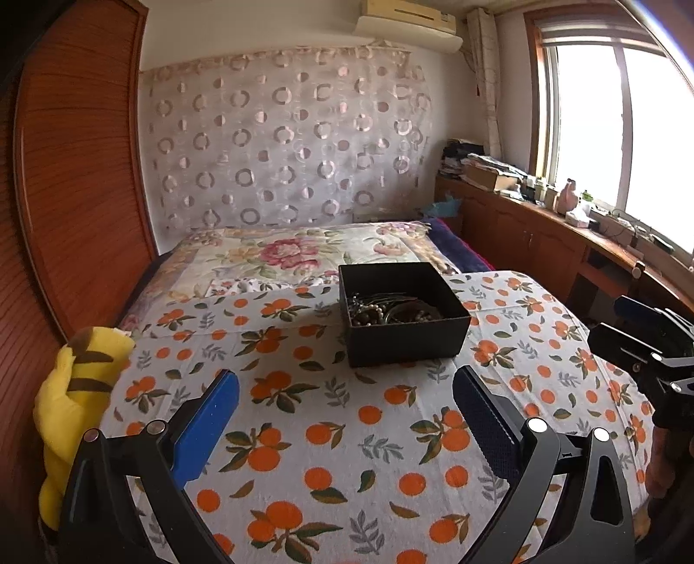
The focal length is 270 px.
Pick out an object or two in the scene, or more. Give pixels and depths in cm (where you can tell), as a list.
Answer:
- wooden wardrobe (64, 195)
- orange-print cloth (330, 416): 22.3 cm
- black open box (403, 312): 32.7 cm
- floral quilt (302, 251): 116.7 cm
- yellow striped plush toy (73, 390)

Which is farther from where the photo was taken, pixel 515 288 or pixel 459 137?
pixel 459 137

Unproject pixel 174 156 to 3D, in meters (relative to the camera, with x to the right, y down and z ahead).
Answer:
(-1.341, -1.082, 1.545)

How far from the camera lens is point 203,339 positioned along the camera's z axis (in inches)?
11.99

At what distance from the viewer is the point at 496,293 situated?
39.4cm

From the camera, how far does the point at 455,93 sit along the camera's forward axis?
5.549ft

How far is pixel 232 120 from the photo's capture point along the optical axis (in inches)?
60.58

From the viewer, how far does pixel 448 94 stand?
1697 millimetres

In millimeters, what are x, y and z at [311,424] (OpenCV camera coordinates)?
(-31, 114, 216)

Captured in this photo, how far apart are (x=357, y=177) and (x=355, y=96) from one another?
0.685 meters

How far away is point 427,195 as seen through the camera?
2.153 metres

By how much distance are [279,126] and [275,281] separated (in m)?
1.409

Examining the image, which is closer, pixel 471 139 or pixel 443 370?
pixel 443 370

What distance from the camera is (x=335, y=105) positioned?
5.393 feet

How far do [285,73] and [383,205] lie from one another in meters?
1.373

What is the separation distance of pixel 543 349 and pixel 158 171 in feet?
7.922

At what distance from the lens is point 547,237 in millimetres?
1128

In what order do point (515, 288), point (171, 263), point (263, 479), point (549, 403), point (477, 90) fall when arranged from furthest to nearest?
point (477, 90)
point (171, 263)
point (515, 288)
point (549, 403)
point (263, 479)
